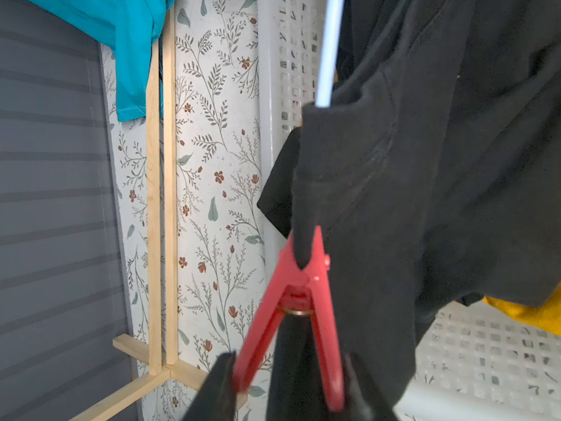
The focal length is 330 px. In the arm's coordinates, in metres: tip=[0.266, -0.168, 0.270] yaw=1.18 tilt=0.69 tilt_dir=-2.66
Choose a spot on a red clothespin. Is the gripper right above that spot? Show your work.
Red clothespin: pixel (298, 296)
Where the gripper would land: (343, 313)
Offset right in the picture ≈ 0.002 m
Offset up in the picture ≈ 0.020 m
Picture right, in the arm's axes = (cos(yaw), sin(yaw)) = (cos(1.18), sin(1.18)) = (0.381, 0.925)
Picture up, in the arm's axes = (-sin(yaw), cos(yaw)) = (-0.925, 0.381)
Move = offset right · picture right + offset up · picture up = 0.002 · (0.381, 0.925) + 0.020 · (-0.925, 0.381) = (-0.018, 0.009) m
Goal = tip + move = (0.266, -0.168) + (-0.018, 0.009) = (0.248, -0.159) m
Length of the move = √((-0.018)² + 0.009²) = 0.02012 m
Lined up (within 0.02 m)? 0.02012 ≥ 0.02, so no
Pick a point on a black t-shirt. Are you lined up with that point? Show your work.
Black t-shirt: pixel (477, 119)
Where the gripper would land: (343, 313)
Offset right in the picture ≈ 0.041 m
Offset up in the picture ≈ 0.080 m
Picture right, in the arm's axes = (cos(yaw), sin(yaw)) = (cos(1.18), sin(1.18)) = (0.381, 0.925)
Picture up, in the arm's axes = (-sin(yaw), cos(yaw)) = (-0.925, 0.381)
Move = offset right · picture right + offset up · picture up = 0.041 · (0.381, 0.925) + 0.080 · (-0.925, 0.381) = (-0.058, 0.068) m
Goal = tip + move = (0.266, -0.168) + (-0.058, 0.068) = (0.208, -0.100) m
Length of the move = √((-0.058)² + 0.068²) = 0.089 m
Lined up (within 0.02 m)? 0.089 ≥ 0.02, so no
